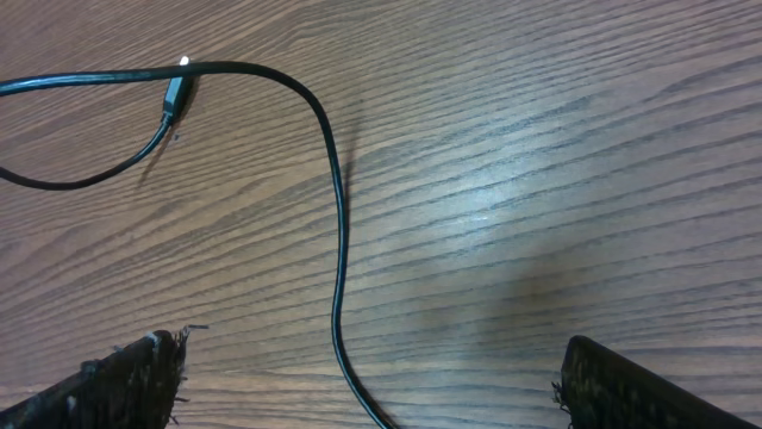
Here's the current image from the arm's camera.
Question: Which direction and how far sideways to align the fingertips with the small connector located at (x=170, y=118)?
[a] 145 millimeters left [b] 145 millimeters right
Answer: a

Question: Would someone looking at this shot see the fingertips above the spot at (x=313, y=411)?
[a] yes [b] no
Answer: a

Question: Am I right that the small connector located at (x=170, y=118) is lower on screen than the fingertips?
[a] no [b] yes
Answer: a

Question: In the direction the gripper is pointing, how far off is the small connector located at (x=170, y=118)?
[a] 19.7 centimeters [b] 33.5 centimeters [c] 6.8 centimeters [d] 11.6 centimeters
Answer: a

